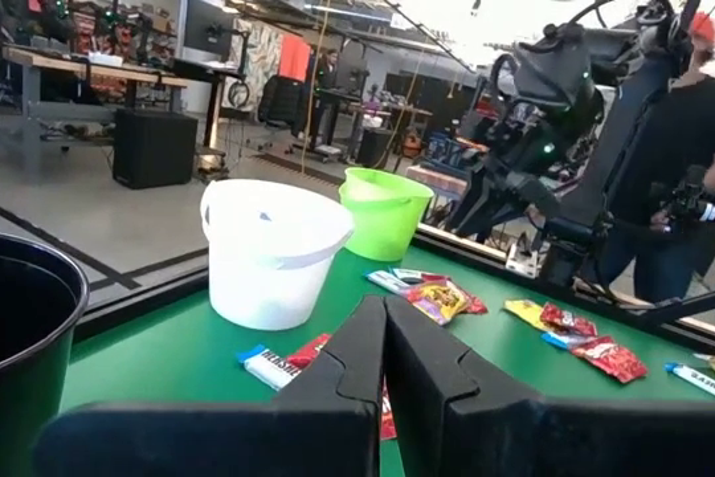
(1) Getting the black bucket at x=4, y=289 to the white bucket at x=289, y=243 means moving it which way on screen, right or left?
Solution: right
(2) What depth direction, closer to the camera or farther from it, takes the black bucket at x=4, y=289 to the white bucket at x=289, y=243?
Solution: farther
